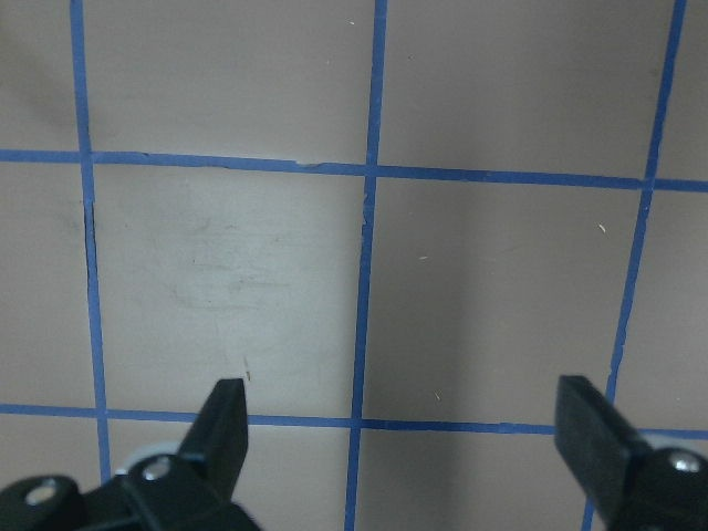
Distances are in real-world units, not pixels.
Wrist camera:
| distance the point at 207,250 to the point at 394,396 | 219 mm |
| d(the point at 582,445, the point at 691,270) | 419 mm |
| the point at 219,430 distance to camera | 119 mm |
| distance the point at 72,28 to the point at 451,414 | 466 mm |
| camera range to the point at 207,250 | 454 mm |
| the point at 451,414 camera depth | 496 mm |
| far object the point at 394,396 vs the point at 72,28 | the point at 394,396 |
